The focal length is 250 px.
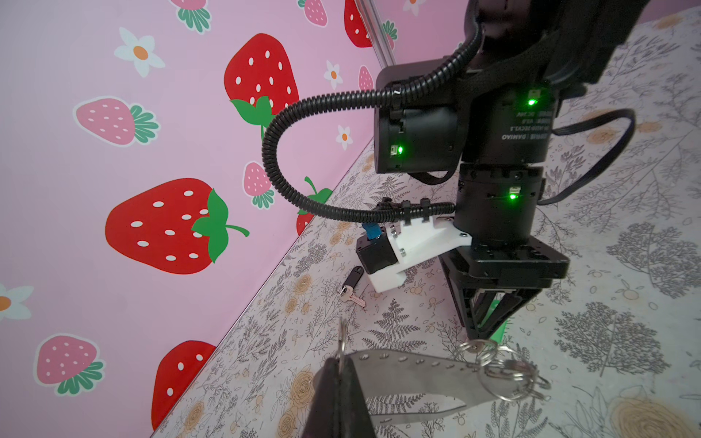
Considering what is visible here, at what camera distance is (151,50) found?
408mm

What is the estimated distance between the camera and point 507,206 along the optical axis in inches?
7.06

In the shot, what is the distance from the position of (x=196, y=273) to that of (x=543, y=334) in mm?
536

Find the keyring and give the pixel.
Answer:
[410,375]

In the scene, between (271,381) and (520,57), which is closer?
(520,57)

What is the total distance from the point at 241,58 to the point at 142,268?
42.1 cm

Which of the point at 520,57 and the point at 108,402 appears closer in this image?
the point at 520,57

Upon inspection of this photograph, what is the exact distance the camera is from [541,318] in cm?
23.6

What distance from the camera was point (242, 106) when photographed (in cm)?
51.1

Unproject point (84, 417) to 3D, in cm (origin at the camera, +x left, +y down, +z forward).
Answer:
(41.1, 28.1, 39.0)

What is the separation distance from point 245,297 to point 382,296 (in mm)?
339

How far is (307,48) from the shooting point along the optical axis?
1.953ft

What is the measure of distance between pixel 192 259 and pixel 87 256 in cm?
14.5

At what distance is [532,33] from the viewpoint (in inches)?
5.41

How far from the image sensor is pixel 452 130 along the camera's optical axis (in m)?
0.17

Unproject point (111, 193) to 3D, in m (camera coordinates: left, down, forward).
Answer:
(0.368, -0.056, 0.393)

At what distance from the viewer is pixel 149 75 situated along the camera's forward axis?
1.346 ft

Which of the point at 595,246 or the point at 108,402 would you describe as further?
the point at 108,402
